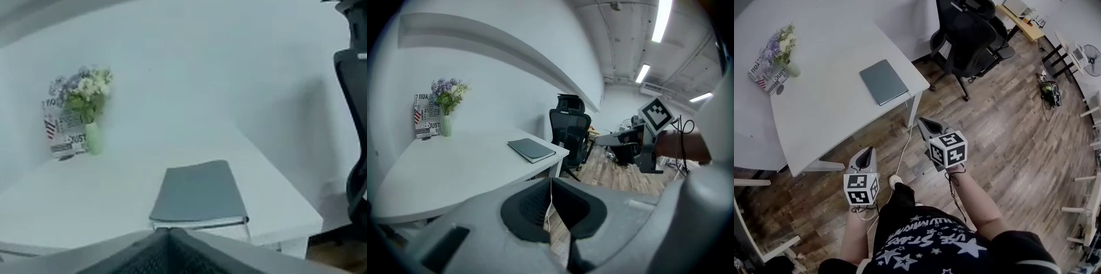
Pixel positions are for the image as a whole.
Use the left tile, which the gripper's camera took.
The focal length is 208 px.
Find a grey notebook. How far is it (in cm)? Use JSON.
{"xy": [202, 194], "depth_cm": 37.7}
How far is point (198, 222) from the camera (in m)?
0.303
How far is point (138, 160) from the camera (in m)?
0.668
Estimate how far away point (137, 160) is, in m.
0.671
